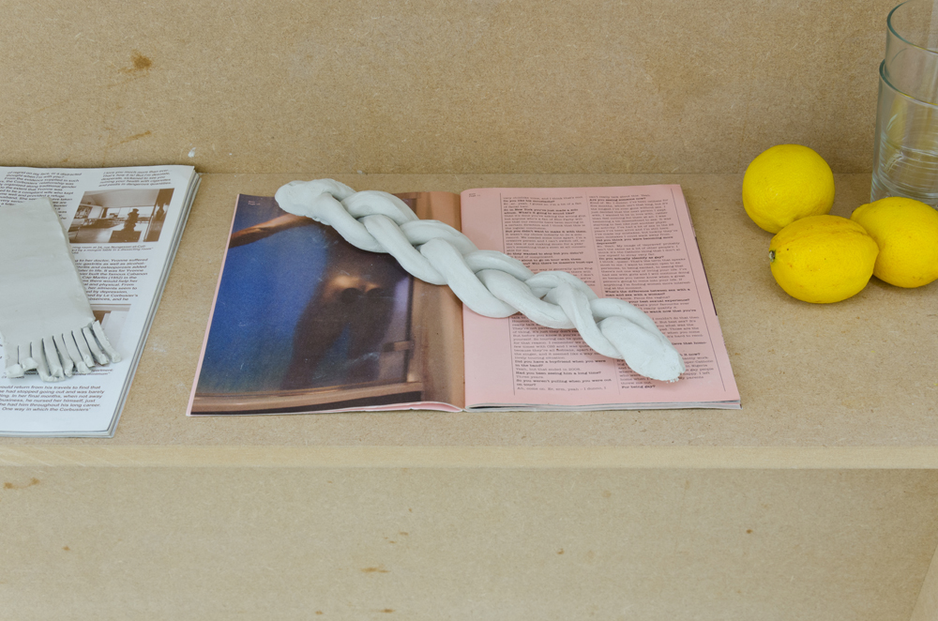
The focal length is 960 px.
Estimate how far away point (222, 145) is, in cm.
90.8
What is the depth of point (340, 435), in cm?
69.2
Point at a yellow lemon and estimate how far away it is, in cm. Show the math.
Location: (823, 258)
Edges: (770, 260), (875, 256)
Apparent size = sqrt((875 - 770)^2 + (260 - 256)^2) = 105 px
True size ≈ 8.2 cm
Depth = focal length * true size / apparent size = 960 * 8.2 / 105 = 75.0 cm
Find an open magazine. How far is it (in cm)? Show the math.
Location: (425, 331)
Edges: (207, 331), (706, 294)
Apparent size = sqrt((706 - 207)^2 + (331 - 294)^2) = 500 px
True size ≈ 40.2 cm
Depth = focal length * true size / apparent size = 960 * 40.2 / 500 = 77.2 cm
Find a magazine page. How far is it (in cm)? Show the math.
Location: (325, 322)
Edges: (211, 316), (461, 331)
Apparent size = sqrt((461 - 211)^2 + (331 - 316)^2) = 250 px
True size ≈ 20.0 cm
Depth = focal length * true size / apparent size = 960 * 20.0 / 250 = 76.8 cm
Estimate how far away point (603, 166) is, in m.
0.916
